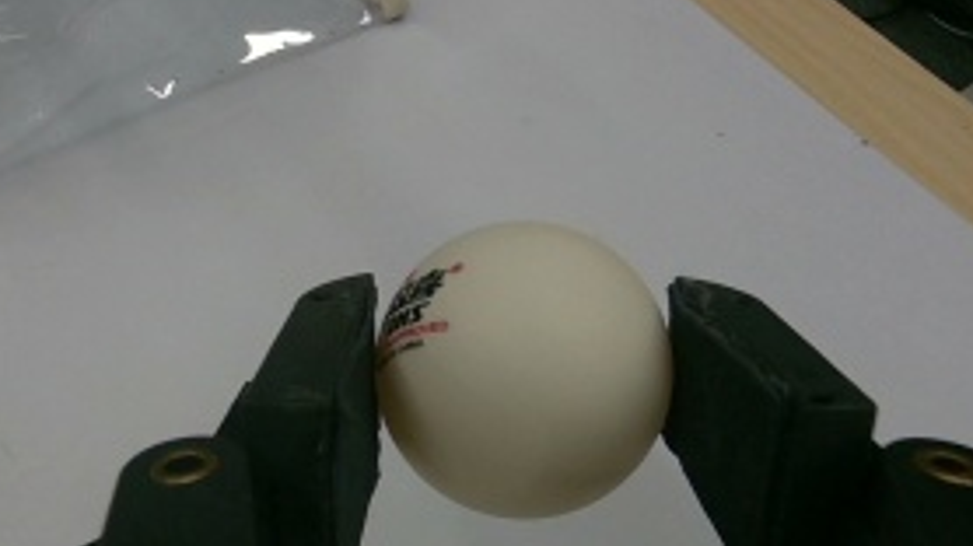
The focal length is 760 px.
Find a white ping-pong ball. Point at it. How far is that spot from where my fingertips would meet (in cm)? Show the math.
Where the fingertips would meet: pixel (520, 351), depth ≈ 11.2 cm
White ping-pong ball: pixel (526, 355), depth ≈ 8.0 cm
Ahead = object depth - fingertip depth = 8.0 - 11.2 = -3.2 cm
Right of the fingertips ≈ -0.2 cm
Down from the fingertips ≈ -0.2 cm
Total distance = sqrt(ahead^2 + right^2 + down^2) = sqrt((-3.2)^2 + (-0.2)^2 + (-0.2)^2) = 3.2 cm
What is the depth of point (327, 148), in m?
0.25
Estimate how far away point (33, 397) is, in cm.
19.3
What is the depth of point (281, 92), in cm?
25.9
